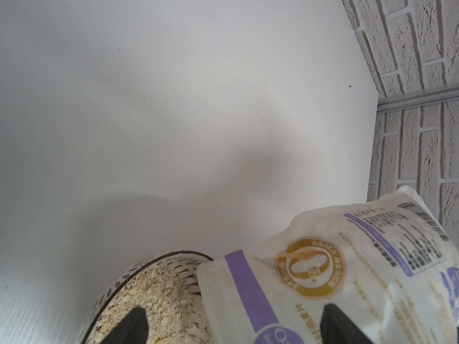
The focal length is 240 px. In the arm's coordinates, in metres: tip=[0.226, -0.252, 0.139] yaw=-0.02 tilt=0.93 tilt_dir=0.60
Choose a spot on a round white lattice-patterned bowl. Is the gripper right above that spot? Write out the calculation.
Round white lattice-patterned bowl: pixel (120, 280)
Going straight down, the gripper lands at: (149, 267)
Error right in the image ≈ -0.017 m
Error up in the image ≈ -0.002 m
Image right, in the arm's axes = (cos(yaw), sin(yaw)) = (cos(-0.02), sin(-0.02)) = (1.000, -0.020)
Image up, in the arm's axes = (-sin(yaw), cos(yaw)) = (0.020, 1.000)
Move = error right · image right + error up · image up = -0.017 · (1.000, -0.020) + (-0.002) · (0.020, 1.000) = (-0.017, -0.002) m
Target = tip + move = (0.226, -0.252) + (-0.017, -0.002) = (0.209, -0.254) m
Length of the move = √((-0.017)² + (-0.002)²) = 0.017 m
Lined up (within 0.02 m)? 0.017 < 0.02, so yes
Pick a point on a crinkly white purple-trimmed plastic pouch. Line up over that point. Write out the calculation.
Crinkly white purple-trimmed plastic pouch: pixel (360, 283)
Going straight down, the gripper lands at: (149, 267)
Error right in the image ≈ 0.080 m
Error up in the image ≈ -0.007 m
Image right, in the arm's axes = (cos(yaw), sin(yaw)) = (cos(-0.02), sin(-0.02)) = (1.000, -0.020)
Image up, in the arm's axes = (-sin(yaw), cos(yaw)) = (0.020, 1.000)
Move = error right · image right + error up · image up = 0.080 · (1.000, -0.020) + (-0.007) · (0.020, 1.000) = (0.080, -0.009) m
Target = tip + move = (0.226, -0.252) + (0.080, -0.009) = (0.306, -0.261) m
Length of the move = √(0.080² + (-0.009)²) = 0.081 m
Lined up before the move (within 0.02 m)? 0.081 ≥ 0.02, so no
